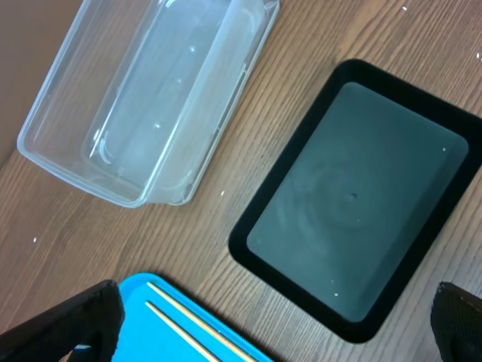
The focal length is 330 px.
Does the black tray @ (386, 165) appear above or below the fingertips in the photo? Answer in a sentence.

The black tray @ (386, 165) appears above the fingertips in the photo.

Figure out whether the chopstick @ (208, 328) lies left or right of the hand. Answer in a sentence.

Relative to my fingers, the chopstick @ (208, 328) is on my left.

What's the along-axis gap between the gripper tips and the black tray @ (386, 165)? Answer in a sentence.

Along the gripper's pointing direction, the black tray lies ahead of the fingertips by 28.5 cm.

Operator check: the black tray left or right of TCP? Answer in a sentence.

To bring the tool in line with the black tray, nudge it right.

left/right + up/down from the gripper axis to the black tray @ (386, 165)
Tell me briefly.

It's 12.9 cm to the right and 7.3 cm down.

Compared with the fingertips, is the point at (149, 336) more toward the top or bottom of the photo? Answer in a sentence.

The point at (149, 336) is nearer the bottom of the photo than the fingertips.

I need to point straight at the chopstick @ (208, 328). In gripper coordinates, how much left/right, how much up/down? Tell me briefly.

Move 8.3 cm to the left and 25.6 cm down.

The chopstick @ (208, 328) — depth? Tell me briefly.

The chopstick @ (208, 328) lies at roughly 39.4 cm from the camera.

